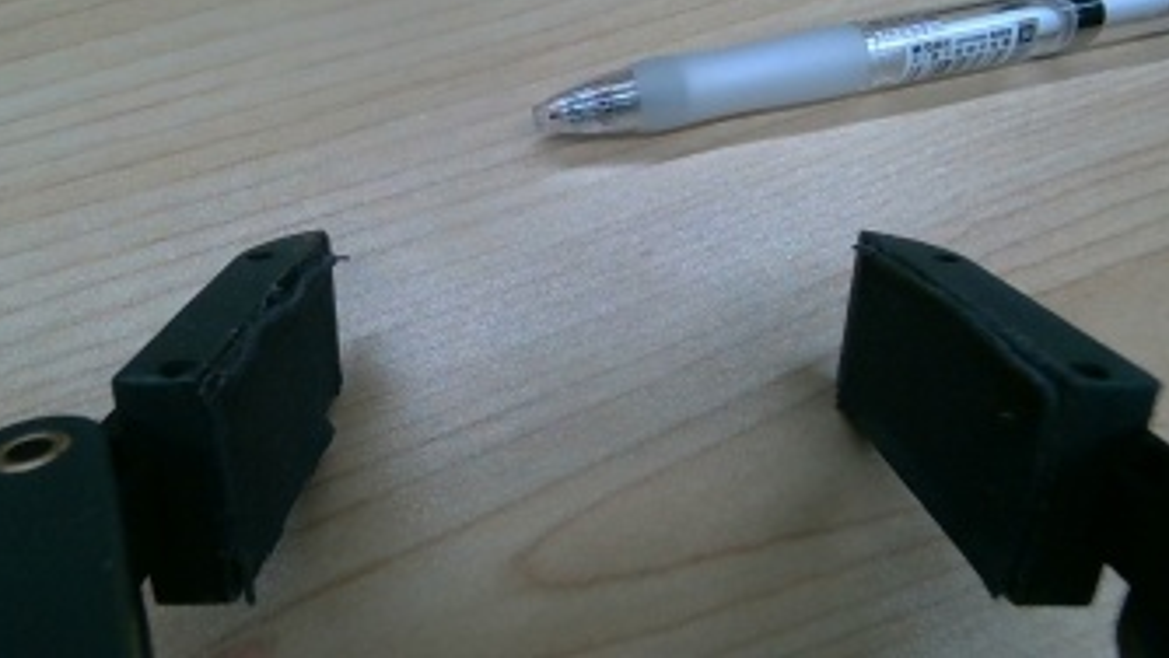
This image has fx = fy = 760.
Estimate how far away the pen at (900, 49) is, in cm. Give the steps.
Real span ≈ 1.1 cm
Edges: (894, 20), (907, 82)
Span in pixels = √((907 - 894)² + (82 - 20)²) = 63 px
Depth = focal length · real span / span in pixels = 760 · 1.1 / 63 = 13.3 cm
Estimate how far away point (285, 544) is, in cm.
9.8
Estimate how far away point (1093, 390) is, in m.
0.061
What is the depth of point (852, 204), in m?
0.122
